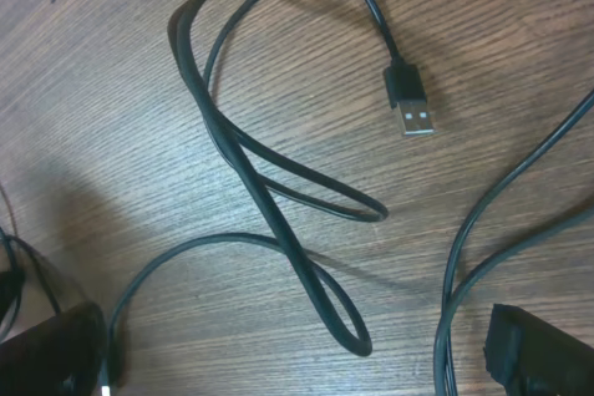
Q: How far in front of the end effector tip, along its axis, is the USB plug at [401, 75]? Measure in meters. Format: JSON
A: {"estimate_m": 0.089}
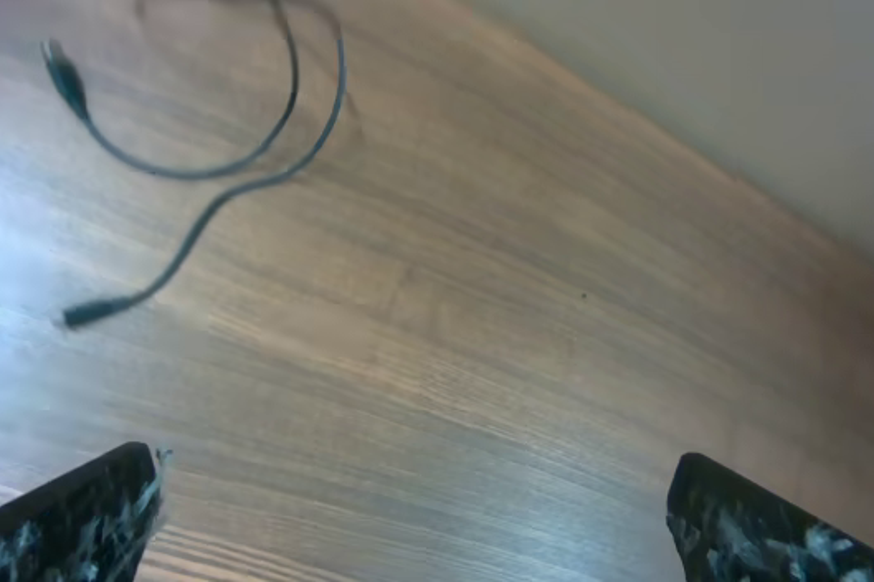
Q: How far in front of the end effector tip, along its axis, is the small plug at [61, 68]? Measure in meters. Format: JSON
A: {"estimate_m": 0.311}
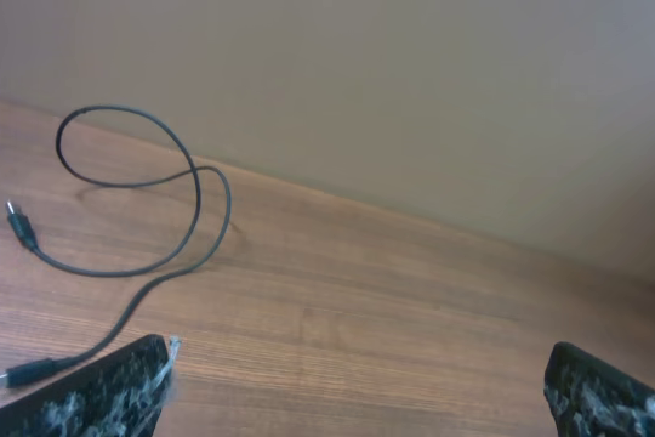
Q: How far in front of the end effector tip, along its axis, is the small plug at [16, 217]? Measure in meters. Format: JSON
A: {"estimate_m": 0.233}
